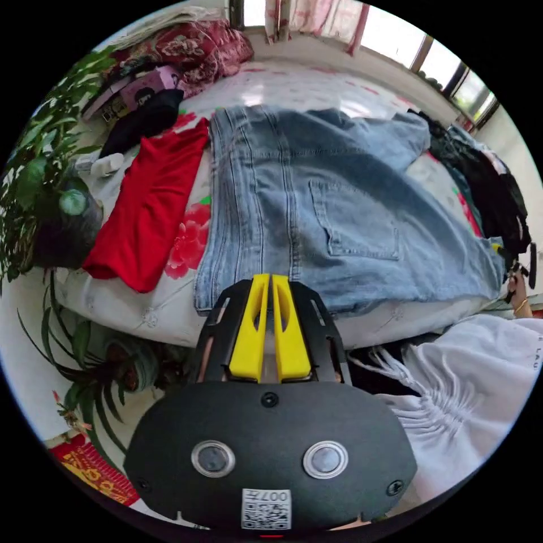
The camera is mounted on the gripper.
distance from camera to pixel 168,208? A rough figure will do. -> 194 millimetres
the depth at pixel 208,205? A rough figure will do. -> 214 millimetres
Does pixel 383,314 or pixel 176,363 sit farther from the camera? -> pixel 176,363
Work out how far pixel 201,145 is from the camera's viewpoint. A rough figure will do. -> 214 millimetres
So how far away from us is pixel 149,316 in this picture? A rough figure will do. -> 179 millimetres
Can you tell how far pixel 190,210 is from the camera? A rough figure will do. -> 212 millimetres
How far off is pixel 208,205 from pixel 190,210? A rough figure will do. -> 30 millimetres
